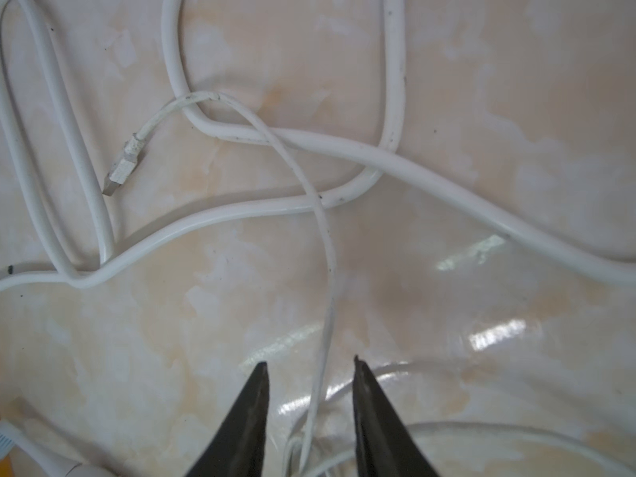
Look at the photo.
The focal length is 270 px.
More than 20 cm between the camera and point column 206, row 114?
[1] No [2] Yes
1
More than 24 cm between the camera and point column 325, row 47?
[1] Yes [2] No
2
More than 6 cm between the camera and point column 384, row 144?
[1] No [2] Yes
2
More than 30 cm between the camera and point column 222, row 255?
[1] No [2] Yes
1
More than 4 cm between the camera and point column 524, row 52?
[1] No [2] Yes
2
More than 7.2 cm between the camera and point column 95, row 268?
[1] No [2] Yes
2
